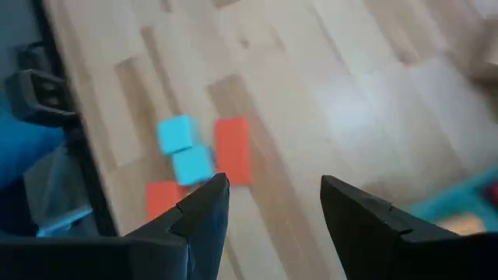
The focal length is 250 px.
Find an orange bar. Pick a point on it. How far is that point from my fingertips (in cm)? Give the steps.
Where the fingertips would meet: pixel (276, 184), depth ~ 10.9 cm
Orange bar: pixel (232, 150), depth ~ 22.9 cm
Forward = object depth - fingertip depth = 22.9 - 10.9 = 12.0 cm
Right of the fingertips ~ -2.9 cm
Down from the fingertips ~ -1.0 cm
Total distance = sqrt(forward**2 + right**2 + down**2) = sqrt(12.0**2 + (-2.9)**2 + (-1.0)**2) = 12.4 cm
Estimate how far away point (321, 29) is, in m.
0.250
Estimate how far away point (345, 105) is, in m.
0.236
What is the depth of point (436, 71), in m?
0.227
